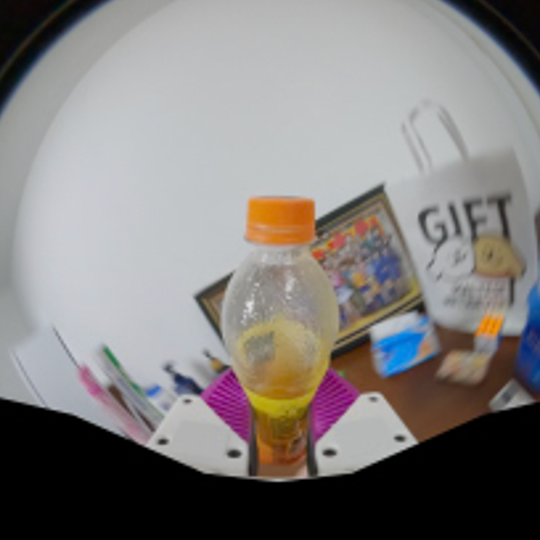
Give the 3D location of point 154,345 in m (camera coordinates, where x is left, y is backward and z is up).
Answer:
(0.466, -0.813, -0.301)

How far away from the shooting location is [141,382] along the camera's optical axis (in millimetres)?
889

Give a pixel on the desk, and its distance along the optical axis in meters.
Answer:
(406, 401), 0.334 meters

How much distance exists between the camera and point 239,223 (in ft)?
2.175

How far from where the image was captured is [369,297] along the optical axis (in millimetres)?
571

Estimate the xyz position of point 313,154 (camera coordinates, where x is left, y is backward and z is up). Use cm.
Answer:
(-12.1, -59.0, 32.6)

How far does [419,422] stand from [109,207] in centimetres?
110.2

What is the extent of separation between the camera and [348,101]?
1.735ft

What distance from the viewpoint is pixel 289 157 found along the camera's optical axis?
600 mm

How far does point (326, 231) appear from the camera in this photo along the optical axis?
0.577 m

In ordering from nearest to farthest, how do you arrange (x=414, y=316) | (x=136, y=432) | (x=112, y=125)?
(x=414, y=316) → (x=136, y=432) → (x=112, y=125)

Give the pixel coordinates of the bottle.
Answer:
[281,334]

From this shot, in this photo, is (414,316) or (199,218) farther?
(199,218)

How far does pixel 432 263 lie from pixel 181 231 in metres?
0.694

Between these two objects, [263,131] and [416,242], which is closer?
[416,242]

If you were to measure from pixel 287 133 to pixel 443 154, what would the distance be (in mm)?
514

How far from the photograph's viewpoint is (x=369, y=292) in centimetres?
57.0

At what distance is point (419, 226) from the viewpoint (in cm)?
38.1

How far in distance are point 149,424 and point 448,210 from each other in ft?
3.236
